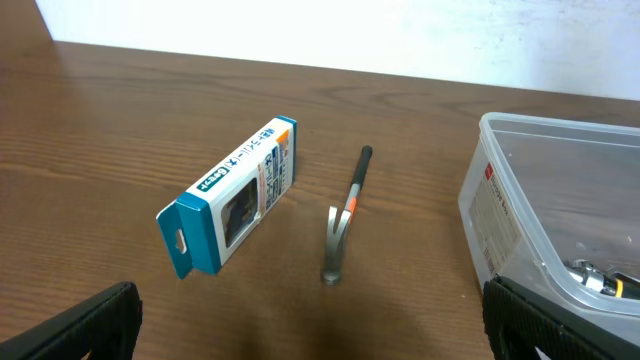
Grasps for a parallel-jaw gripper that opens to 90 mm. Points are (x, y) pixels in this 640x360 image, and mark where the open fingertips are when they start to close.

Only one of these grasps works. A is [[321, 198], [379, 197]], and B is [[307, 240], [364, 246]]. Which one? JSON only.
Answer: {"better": "B", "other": "misses"}

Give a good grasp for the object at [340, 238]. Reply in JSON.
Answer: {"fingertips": [[311, 241], [358, 250]]}

